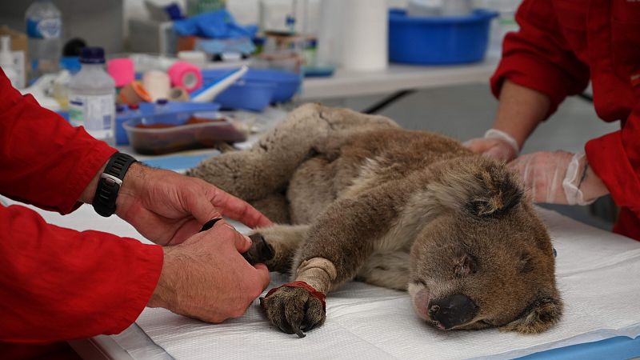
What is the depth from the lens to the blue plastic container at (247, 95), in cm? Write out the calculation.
Opposite edges: (214, 99), (271, 103)
Actual span parallel to the image plane ≈ 22.3 cm
Span in pixels = √((271 - 214)² + (103 - 99)²) = 57 px
Focal length ≈ 740 px
Depth = focal length × actual span / span in pixels = 740 × 22.3 / 57 = 289.5 cm
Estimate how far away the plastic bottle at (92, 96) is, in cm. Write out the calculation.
Opposite edges: (94, 46), (94, 138)
Actual span parallel to the image plane ≈ 29.3 cm
Span in pixels = 138 - 46 = 92 px
Depth = focal length × actual span / span in pixels = 740 × 29.3 / 92 = 235.7 cm
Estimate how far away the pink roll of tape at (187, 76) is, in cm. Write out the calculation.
Opposite edges: (167, 74), (202, 74)
Actual span parallel to the image plane ≈ 13.7 cm
Span in pixels = 202 - 167 = 35 px
Depth = focal length × actual span / span in pixels = 740 × 13.7 / 35 = 289.7 cm
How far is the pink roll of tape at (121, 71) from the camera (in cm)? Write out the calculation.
Opposite edges: (120, 57), (120, 87)
Actual span parallel to the image plane ≈ 11.6 cm
Span in pixels = 87 - 57 = 30 px
Depth = focal length × actual span / span in pixels = 740 × 11.6 / 30 = 286.1 cm
